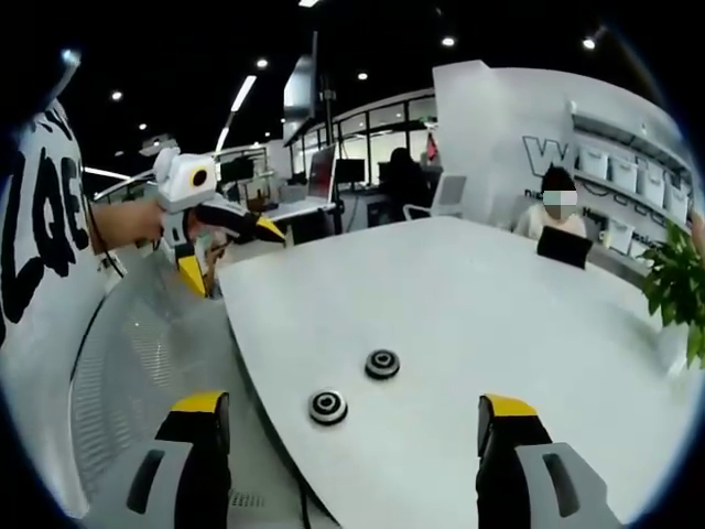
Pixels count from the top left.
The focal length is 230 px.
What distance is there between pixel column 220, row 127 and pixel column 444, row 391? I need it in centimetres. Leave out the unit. 488.5
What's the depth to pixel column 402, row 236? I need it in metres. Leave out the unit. 0.850
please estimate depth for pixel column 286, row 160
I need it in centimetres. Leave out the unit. 443.7
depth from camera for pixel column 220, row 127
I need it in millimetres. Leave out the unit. 3114
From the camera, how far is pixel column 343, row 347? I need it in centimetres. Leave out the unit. 33.2
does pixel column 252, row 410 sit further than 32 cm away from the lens No
